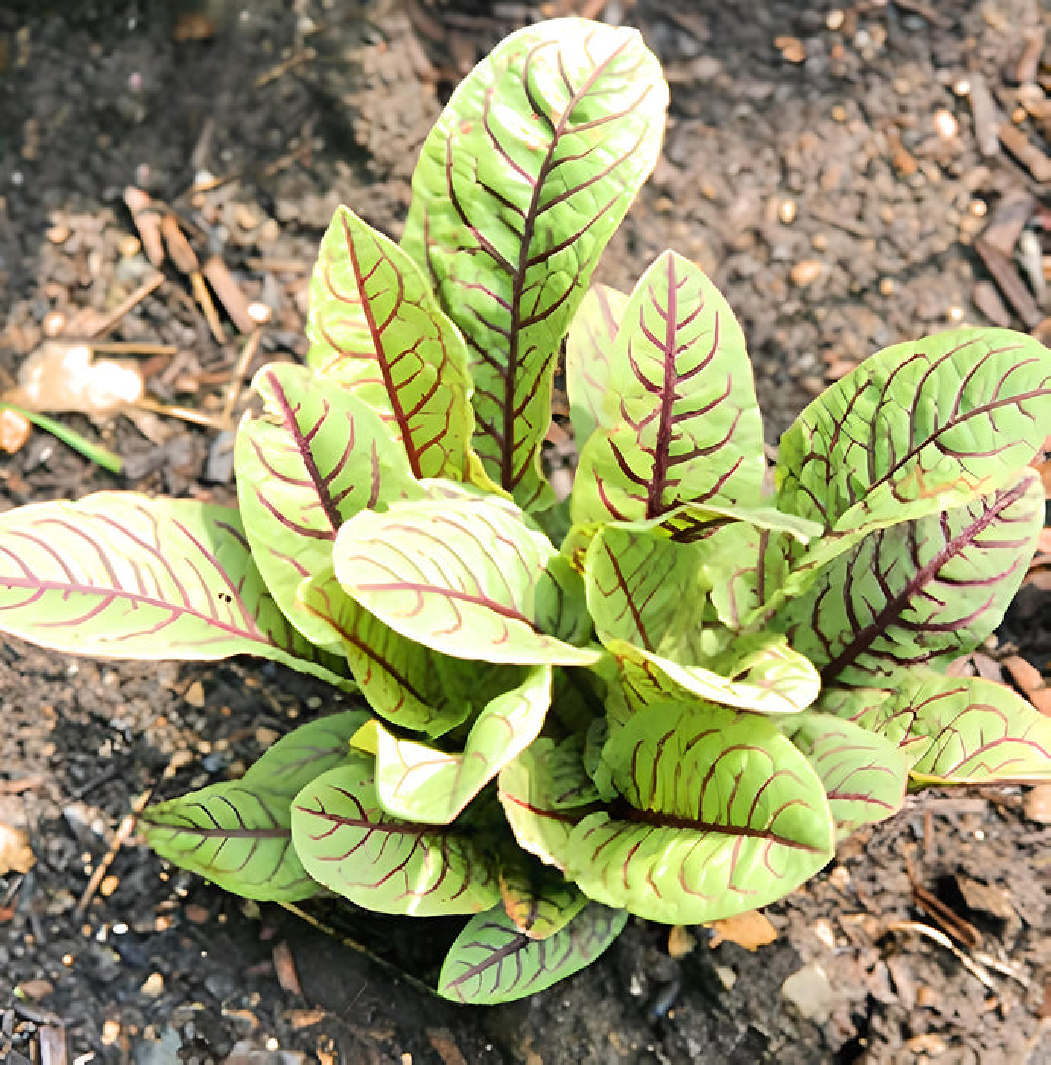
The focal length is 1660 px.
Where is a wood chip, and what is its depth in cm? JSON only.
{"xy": [984, 116], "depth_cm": 47.4}
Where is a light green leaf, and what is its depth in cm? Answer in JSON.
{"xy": [530, 210], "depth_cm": 35.9}
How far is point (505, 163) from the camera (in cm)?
35.6
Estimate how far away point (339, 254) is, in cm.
34.9
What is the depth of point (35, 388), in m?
0.438
